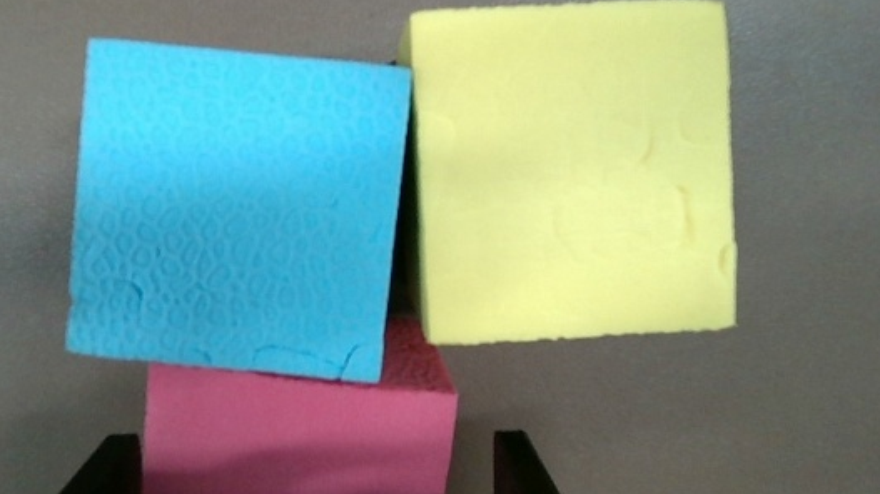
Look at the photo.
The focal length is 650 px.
(1) Could you work out how far sideways the hand needs to shift to line up with the blue cube at (239, 207) (centimetres)? A rough figure will do.
Solution: 1 cm to the left.
(2) Could you work out how far sideways the hand needs to shift to line up with the yellow cube at (573, 167) (centimetres)? A rough figure will do.
Solution: 5 cm to the right.
(3) Measure how far the pink-red cube at (301, 483) is from the gripper's fingertips. Measure in centimetres. A rough figure will do.
Solution: 4 cm.
